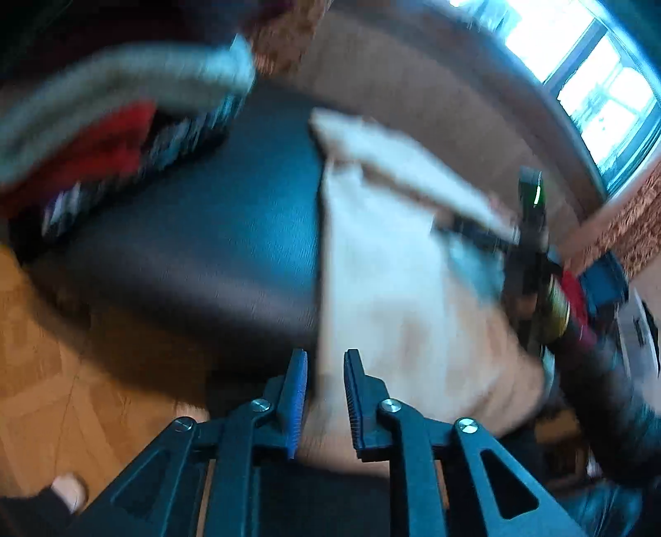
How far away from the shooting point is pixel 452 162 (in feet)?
2.478

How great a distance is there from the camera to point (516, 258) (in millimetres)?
222

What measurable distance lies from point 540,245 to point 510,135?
75.0 centimetres

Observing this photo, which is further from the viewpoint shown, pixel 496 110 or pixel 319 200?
pixel 496 110

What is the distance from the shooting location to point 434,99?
0.581 meters

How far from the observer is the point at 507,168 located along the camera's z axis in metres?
0.714

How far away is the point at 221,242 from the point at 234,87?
0.149 meters

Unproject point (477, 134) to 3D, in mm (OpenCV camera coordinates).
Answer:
(508, -502, 642)

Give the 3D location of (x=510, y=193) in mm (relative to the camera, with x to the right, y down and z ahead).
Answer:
(766, -373, 819)

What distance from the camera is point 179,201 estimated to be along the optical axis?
18.3 cm

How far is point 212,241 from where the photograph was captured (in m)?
0.181

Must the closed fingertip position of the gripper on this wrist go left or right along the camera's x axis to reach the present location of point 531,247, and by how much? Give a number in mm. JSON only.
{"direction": "right", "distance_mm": 218}

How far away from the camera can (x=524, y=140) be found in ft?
1.955

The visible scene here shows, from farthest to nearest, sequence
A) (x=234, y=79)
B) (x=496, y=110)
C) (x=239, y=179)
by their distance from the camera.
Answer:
(x=496, y=110) > (x=239, y=179) > (x=234, y=79)

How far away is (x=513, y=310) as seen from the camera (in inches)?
9.98

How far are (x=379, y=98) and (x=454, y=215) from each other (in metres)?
0.534

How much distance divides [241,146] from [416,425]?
0.304 meters

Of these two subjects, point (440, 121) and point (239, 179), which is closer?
point (239, 179)

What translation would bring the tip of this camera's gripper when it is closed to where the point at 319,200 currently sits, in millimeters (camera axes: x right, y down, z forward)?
(-8, -119, 121)

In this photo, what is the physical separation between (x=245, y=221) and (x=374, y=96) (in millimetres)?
678

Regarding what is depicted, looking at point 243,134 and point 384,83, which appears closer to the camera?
point 243,134

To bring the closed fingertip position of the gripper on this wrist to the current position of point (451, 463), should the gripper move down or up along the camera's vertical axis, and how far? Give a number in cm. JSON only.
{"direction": "down", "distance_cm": 2.2}

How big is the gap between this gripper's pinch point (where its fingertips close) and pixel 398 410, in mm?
62

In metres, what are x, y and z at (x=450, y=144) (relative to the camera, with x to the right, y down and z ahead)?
(0.417, -0.470, 0.698)

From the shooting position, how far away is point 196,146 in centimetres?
21.4

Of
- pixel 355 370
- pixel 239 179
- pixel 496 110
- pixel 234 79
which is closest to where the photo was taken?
pixel 355 370

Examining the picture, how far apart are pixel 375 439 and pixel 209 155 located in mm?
280
